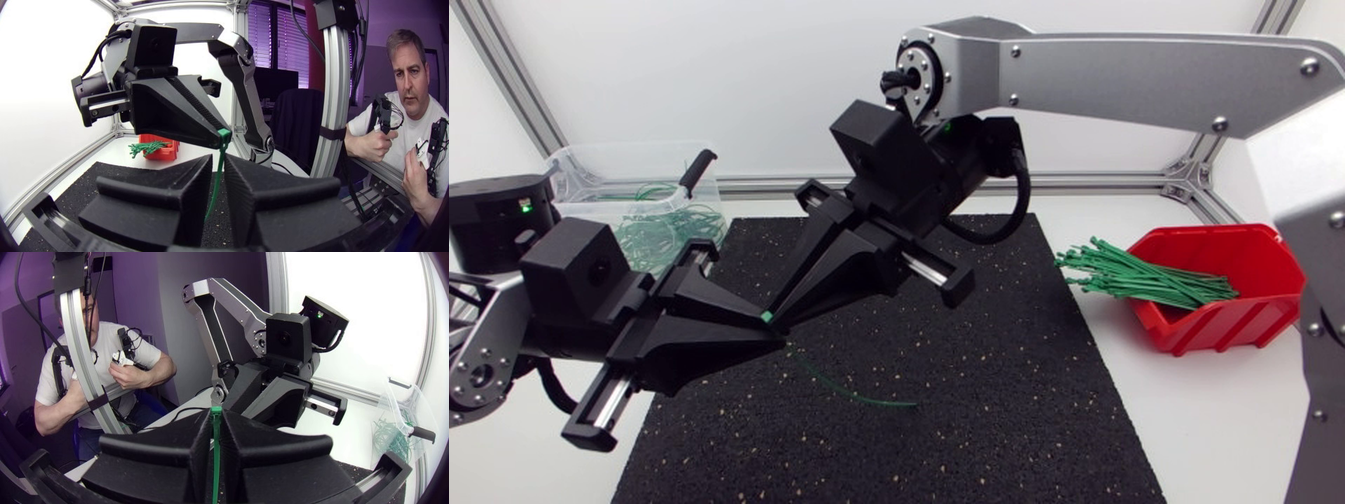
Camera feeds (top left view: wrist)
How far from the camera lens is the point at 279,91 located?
1904 mm

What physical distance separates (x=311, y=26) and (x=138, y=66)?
108.40 inches

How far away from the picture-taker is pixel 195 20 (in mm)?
768

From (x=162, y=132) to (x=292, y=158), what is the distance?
1.191 m

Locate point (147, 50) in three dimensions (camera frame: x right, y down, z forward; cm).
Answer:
(-7.0, -6.4, 14.0)

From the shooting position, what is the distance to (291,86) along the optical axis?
1898 mm

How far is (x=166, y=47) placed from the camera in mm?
153

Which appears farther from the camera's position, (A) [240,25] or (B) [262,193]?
(A) [240,25]

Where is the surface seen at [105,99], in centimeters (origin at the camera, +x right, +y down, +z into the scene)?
(-10.1, -1.3, 11.7)

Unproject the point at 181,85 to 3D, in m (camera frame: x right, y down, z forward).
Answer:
(-0.031, -0.024, 0.132)

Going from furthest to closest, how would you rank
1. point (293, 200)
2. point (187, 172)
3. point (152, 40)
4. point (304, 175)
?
point (304, 175), point (152, 40), point (187, 172), point (293, 200)

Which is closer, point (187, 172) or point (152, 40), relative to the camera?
point (187, 172)

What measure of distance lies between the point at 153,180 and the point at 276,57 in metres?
2.821

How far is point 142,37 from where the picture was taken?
129 mm

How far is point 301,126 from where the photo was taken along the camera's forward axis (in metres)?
1.047

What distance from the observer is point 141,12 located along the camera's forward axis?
721 millimetres

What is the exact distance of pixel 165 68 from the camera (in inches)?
5.92

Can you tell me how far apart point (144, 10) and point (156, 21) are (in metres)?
0.123

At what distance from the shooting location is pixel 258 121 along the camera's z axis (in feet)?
1.482

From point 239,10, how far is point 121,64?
786mm

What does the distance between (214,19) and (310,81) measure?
2038mm

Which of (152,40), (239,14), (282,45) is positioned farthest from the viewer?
(282,45)

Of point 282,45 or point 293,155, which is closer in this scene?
point 293,155
